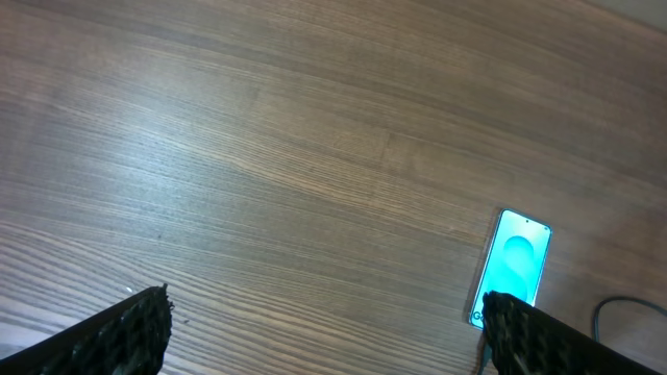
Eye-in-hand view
The camera is separated from the surface at 463,126 by 42.9 cm.
The camera is separated from the surface at 258,341 by 35.8 cm.
The camera is separated from the surface at 295,77 by 40.8 cm.
The camera is separated from the surface at 121,58 by 38.3 cm.
The camera is separated from the surface at 231,49 by 40.2 cm.
